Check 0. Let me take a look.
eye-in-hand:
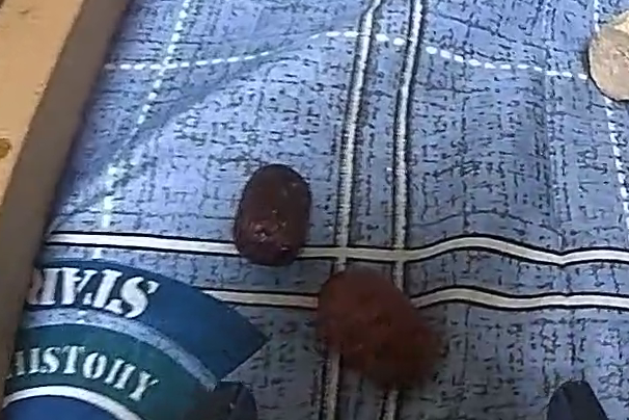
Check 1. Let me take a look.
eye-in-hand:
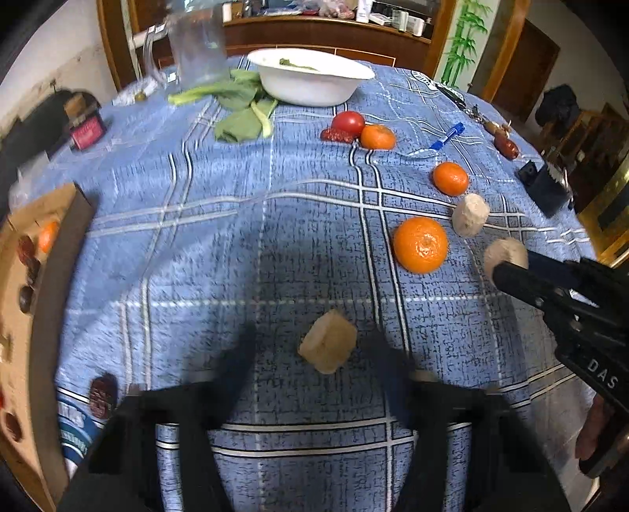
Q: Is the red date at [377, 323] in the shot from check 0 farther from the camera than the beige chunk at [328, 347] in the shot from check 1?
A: Yes
